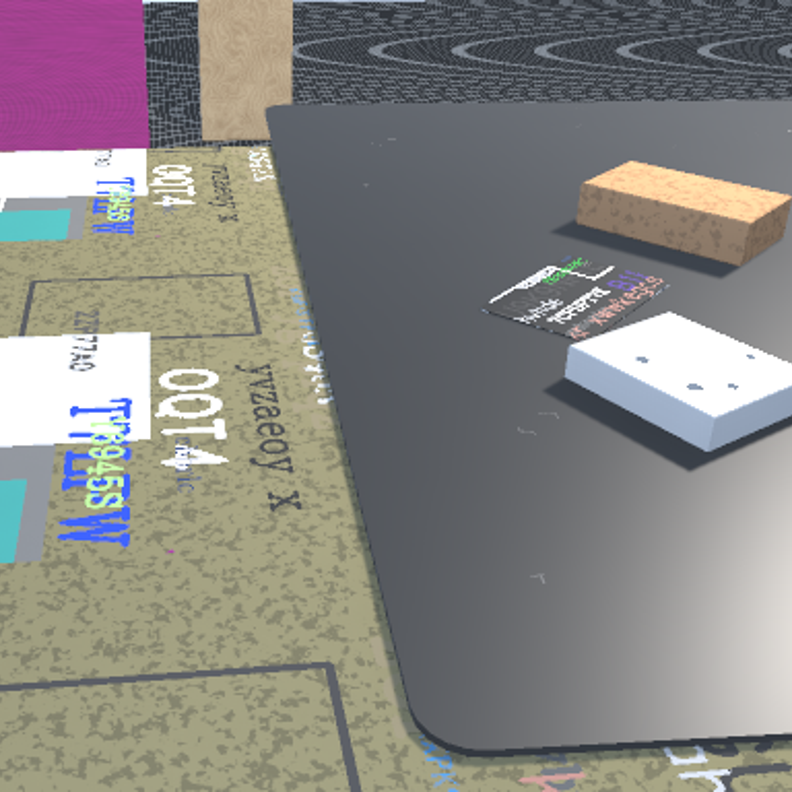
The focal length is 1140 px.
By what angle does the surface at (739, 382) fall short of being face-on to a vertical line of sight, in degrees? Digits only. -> 2
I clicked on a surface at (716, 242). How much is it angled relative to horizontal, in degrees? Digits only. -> 90
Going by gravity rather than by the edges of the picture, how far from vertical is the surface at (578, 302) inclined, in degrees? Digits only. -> 90
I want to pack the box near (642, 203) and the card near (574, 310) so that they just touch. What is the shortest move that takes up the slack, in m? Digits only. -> 0.044
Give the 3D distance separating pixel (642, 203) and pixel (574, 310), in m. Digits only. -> 0.108
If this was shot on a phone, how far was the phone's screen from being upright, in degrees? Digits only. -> 28
